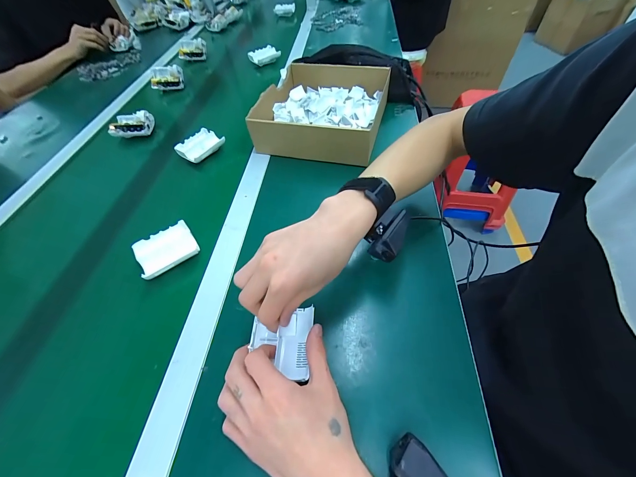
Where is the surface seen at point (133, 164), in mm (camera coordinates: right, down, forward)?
(-422, -169, 613)

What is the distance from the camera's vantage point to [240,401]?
23.8 centimetres

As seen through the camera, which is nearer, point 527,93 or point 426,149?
point 527,93

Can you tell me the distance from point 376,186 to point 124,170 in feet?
1.982

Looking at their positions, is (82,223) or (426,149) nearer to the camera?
(426,149)

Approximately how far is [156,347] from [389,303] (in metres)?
0.328

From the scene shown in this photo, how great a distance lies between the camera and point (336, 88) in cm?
59.4

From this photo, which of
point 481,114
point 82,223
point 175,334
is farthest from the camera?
point 82,223

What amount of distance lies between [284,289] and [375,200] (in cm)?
13.0

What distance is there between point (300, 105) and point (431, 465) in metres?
0.593

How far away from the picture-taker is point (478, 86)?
5.475ft

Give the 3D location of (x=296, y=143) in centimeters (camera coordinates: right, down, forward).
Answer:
(-3.9, -17.0, 48.1)

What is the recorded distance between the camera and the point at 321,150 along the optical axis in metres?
0.480

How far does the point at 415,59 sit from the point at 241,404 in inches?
64.63

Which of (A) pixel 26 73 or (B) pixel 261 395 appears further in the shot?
(A) pixel 26 73

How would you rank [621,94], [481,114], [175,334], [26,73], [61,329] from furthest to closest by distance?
[26,73] > [61,329] > [175,334] > [481,114] > [621,94]

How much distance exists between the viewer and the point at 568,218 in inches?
9.74

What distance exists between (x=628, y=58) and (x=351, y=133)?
0.997ft

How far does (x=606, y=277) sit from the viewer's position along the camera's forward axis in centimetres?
20.1

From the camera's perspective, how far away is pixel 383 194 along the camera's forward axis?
0.938ft

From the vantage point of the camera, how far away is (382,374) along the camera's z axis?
29.9cm

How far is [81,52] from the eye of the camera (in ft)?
2.876

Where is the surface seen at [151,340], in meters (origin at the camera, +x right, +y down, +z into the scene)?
(-0.234, 0.144, 0.378)
